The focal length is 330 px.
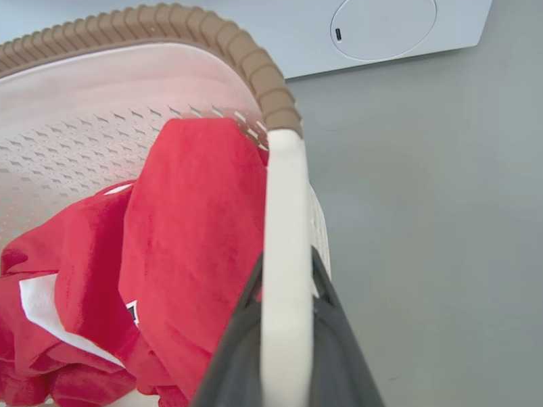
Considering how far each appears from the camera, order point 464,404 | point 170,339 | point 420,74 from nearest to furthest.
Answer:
point 170,339
point 464,404
point 420,74

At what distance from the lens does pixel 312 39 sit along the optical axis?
0.398 m

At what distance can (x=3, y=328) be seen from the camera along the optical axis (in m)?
0.219

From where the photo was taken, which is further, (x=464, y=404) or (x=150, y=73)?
(x=464, y=404)

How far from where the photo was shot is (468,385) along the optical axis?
0.295m

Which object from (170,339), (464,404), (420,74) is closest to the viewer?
(170,339)

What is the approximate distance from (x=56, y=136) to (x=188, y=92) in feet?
0.329

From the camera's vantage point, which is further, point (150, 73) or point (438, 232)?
point (438, 232)

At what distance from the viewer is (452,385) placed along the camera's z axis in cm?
30.0

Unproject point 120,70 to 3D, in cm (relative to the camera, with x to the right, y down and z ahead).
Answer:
(-6.7, -5.9, 15.1)

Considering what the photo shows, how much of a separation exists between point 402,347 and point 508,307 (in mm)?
109

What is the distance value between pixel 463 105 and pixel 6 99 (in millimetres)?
414

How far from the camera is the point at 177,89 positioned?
0.155 meters

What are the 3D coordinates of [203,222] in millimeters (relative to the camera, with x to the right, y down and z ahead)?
(-29, 8, 140)

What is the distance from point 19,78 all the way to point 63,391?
0.202m

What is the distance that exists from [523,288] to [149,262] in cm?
34.0

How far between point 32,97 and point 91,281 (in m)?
0.101

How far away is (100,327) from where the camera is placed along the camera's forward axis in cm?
18.6

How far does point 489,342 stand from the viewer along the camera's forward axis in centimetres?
29.9

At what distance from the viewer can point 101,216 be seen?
0.651 feet

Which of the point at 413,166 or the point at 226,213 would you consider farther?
the point at 413,166

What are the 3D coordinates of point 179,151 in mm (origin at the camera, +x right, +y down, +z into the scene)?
(-42, -24, 153)

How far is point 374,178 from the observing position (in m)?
0.396
